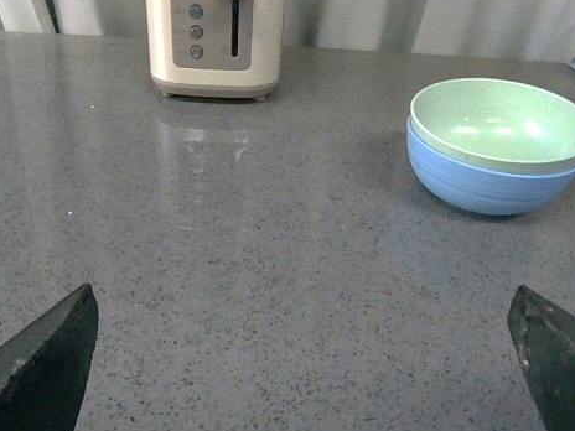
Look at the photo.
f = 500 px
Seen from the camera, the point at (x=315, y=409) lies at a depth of 0.25 metres.
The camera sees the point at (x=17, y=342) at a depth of 0.08 metres.
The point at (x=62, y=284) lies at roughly 0.30 metres from the camera.
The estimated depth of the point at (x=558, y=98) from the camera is 0.42 metres.
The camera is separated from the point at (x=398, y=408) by 0.25 metres.
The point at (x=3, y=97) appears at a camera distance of 0.55 metres.
